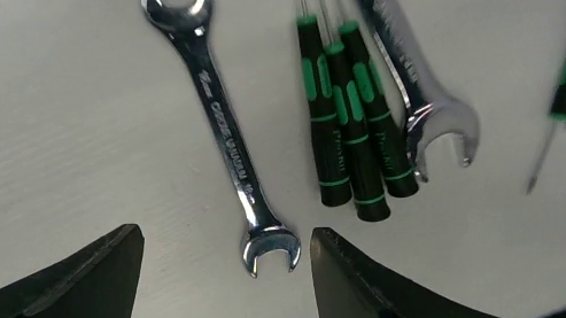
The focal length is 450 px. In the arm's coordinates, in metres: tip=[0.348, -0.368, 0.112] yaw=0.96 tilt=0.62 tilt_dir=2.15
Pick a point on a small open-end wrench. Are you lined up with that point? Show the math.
Small open-end wrench: pixel (184, 24)
Going straight down, the gripper lands at: (188, 167)
Offset right in the picture ~ -0.001 m
Offset up in the picture ~ 0.069 m
Picture right, in the arm's axes = (cos(yaw), sin(yaw)) = (cos(0.96), sin(0.96)) = (0.574, 0.819)
Picture up, in the arm's axes = (-sin(yaw), cos(yaw)) = (-0.819, 0.574)
Move = offset right * picture right + offset up * picture up = -0.001 * (0.574, 0.819) + 0.069 * (-0.819, 0.574) = (-0.057, 0.039) m
New position = tip + move = (0.348, -0.368) + (-0.057, 0.039) = (0.291, -0.329) m
Length of the move = sqrt((-0.057)**2 + 0.039**2) = 0.069 m
Lined up (within 0.02 m)? 0.069 >= 0.02, so no
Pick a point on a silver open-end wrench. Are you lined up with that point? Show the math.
Silver open-end wrench: pixel (434, 114)
Going straight down, the gripper lands at: (188, 167)
Offset right in the picture ~ 0.134 m
Offset up in the picture ~ 0.024 m
Picture right, in the arm's axes = (cos(yaw), sin(yaw)) = (cos(0.96), sin(0.96)) = (0.574, 0.819)
Picture up, in the arm's axes = (-sin(yaw), cos(yaw)) = (-0.819, 0.574)
Move = offset right * picture right + offset up * picture up = 0.134 * (0.574, 0.819) + 0.024 * (-0.819, 0.574) = (0.057, 0.124) m
New position = tip + move = (0.348, -0.368) + (0.057, 0.124) = (0.405, -0.244) m
Length of the move = sqrt(0.057**2 + 0.124**2) = 0.136 m
Lined up (within 0.02 m)? 0.136 >= 0.02, so no
